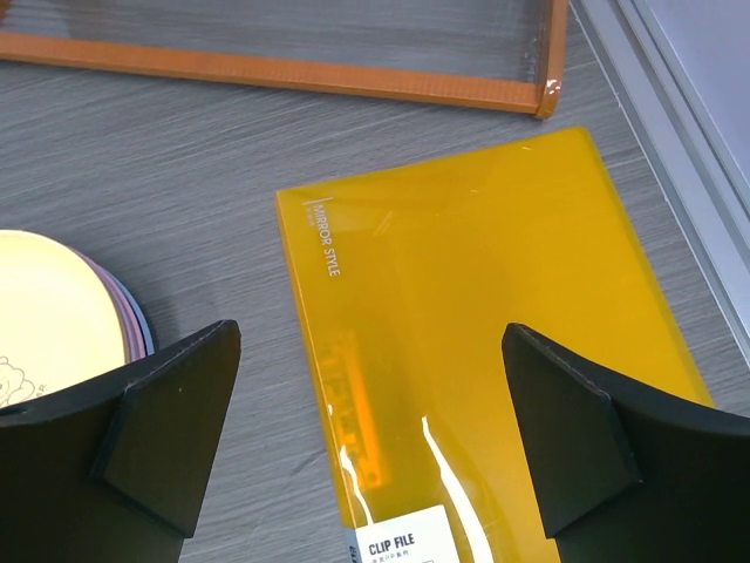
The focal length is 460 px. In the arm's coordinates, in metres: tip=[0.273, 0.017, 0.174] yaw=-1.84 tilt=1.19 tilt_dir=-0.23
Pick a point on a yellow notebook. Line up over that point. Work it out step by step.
Yellow notebook: pixel (415, 260)
Going straight down, the gripper lands at: (392, 381)
Offset right in the picture ≈ 0.015 m
Offset up in the picture ≈ 0.079 m
Picture right, in the arm's axes = (cos(yaw), sin(yaw)) = (cos(-1.84), sin(-1.84)) = (-0.266, -0.964)
Picture up, in the arm's axes = (-sin(yaw), cos(yaw)) = (0.964, -0.266)
Move = offset right × picture right + offset up × picture up = 0.015 × (-0.266, -0.964) + 0.079 × (0.964, -0.266) = (0.072, -0.035) m
New position = tip + move = (0.273, 0.017) + (0.072, -0.035) = (0.345, -0.018) m
Length of the move = √(0.072² + (-0.035)²) = 0.080 m
Lined up before the move (within 0.02 m)? 0.080 ≥ 0.02, so no
